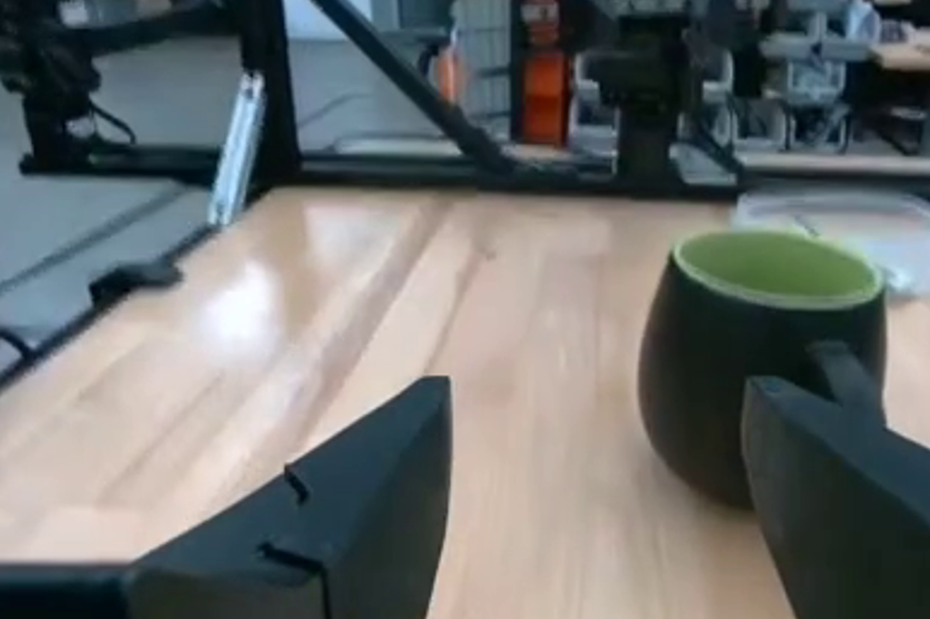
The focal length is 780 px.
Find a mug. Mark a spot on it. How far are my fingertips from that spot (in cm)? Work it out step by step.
Where the fingertips would meet: pixel (596, 405), depth ≈ 10.9 cm
Mug: pixel (760, 319), depth ≈ 29.0 cm
Ahead = object depth - fingertip depth = 29.0 - 10.9 = 18.1 cm
Right of the fingertips ≈ 7.9 cm
Down from the fingertips ≈ -0.1 cm
Straight-line distance = sqrt(ahead^2 + right^2 + down^2) = sqrt(18.1^2 + 7.9^2 + (-0.1)^2) = 19.7 cm
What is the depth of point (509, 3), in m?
2.62
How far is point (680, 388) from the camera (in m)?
0.32
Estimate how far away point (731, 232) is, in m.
0.36
